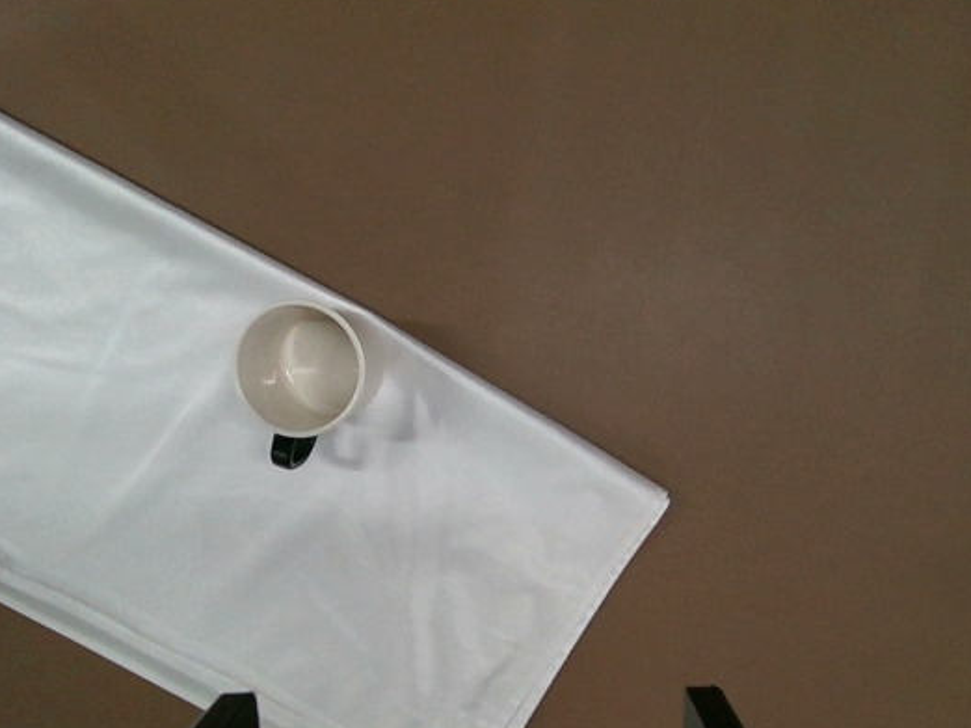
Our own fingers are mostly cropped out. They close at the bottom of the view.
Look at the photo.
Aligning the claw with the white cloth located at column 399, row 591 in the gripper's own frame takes 8.6 centimetres to the left and 11.7 centimetres down.
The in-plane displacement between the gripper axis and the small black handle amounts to 15.4 centimetres to the left and 0.7 centimetres up.
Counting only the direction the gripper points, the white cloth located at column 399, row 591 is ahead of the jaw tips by 42.1 centimetres.
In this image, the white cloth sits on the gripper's left.
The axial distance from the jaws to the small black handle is 36.8 centimetres.
